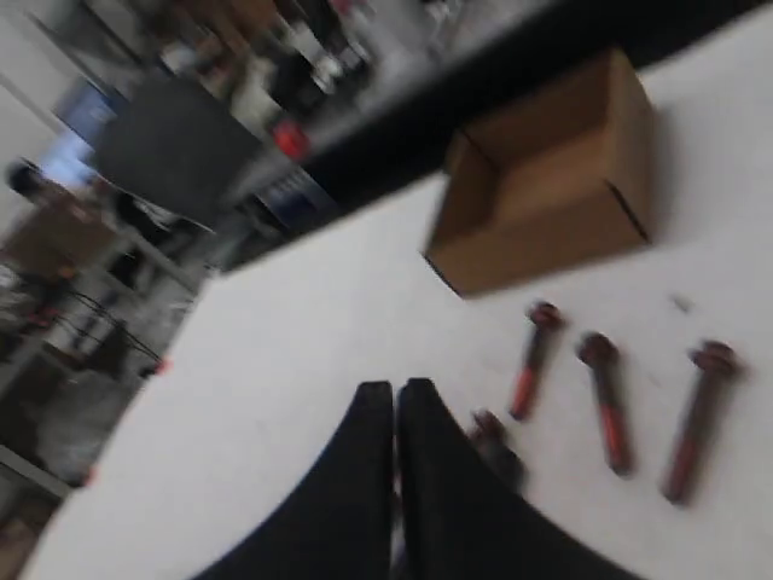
camera fixed. does the bolt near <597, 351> move left or right to get centred horizontally?
A: left
B: right
Answer: A
I need to know whether the cardboard box near <573, 139> is narrow enough for fingers that open to 30 centimetres. Is it?
A: Yes
B: No
Answer: A
If someone dragged the bolt to the cardboard box near <573, 139>, would that drag bring the object closer to the camera or farther from it?
A: closer
B: farther
Answer: B
In the image, to move the bolt to the cardboard box near <573, 139>, is the direction down or up?
A: down
B: up
Answer: B
Assuming the camera doesn't move, which way should the cardboard box near <573, 139> be pushed sideways so it sits in the horizontal centre of the image?
A: right
B: left
Answer: B
